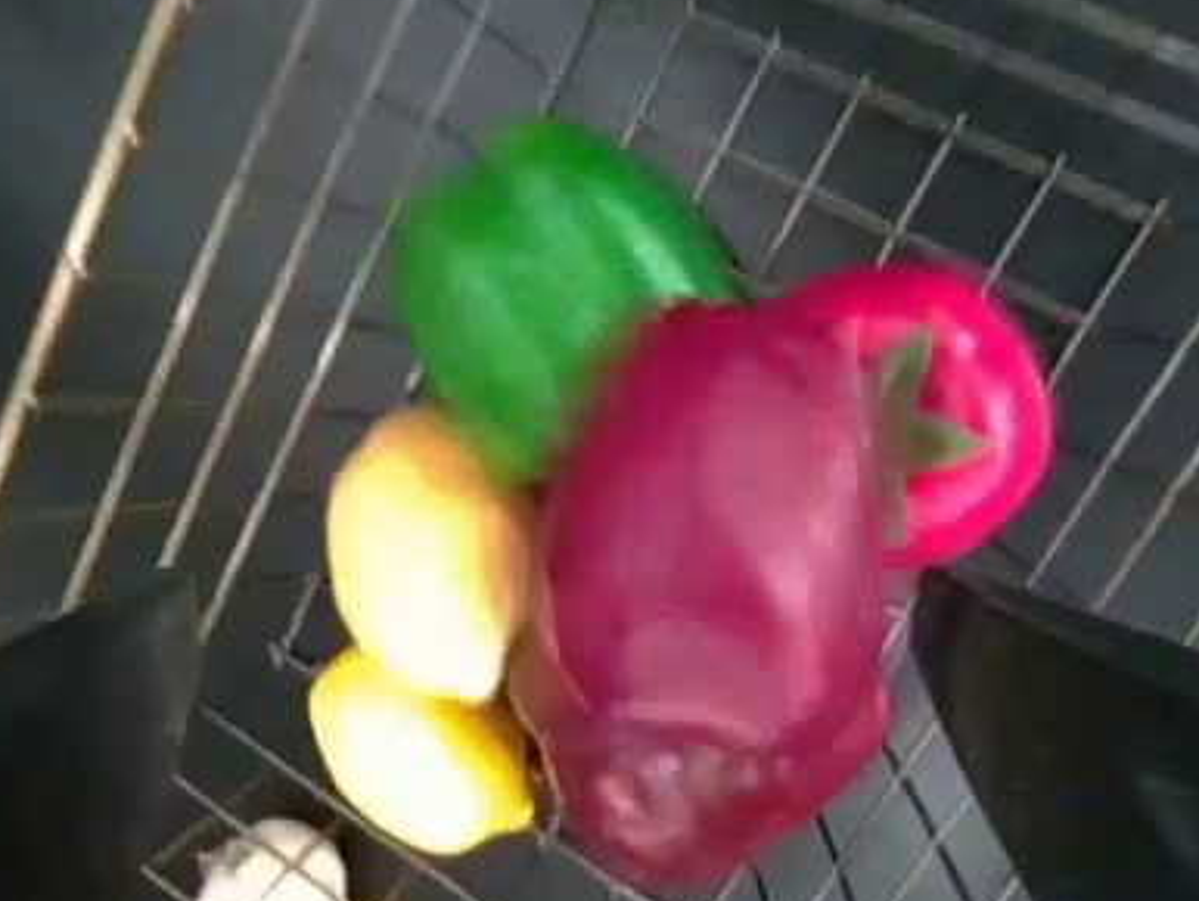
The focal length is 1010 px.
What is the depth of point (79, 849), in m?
0.081
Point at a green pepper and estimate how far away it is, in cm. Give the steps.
Position in the image: (538, 262)
Edges: (426, 380), (660, 171)
Size in the image = √((660 - 426)² + (380 - 171)²) = 314 px
Physical size ≈ 7.1 cm
Distance from the camera = focal length × physical size / size in the image = 1010 × 7.1 / 314 = 22.8 cm
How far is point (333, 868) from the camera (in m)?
0.314
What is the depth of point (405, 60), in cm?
30.5
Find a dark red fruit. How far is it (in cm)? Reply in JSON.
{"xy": [709, 607], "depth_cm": 17.8}
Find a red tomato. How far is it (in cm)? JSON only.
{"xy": [973, 405], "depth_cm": 19.6}
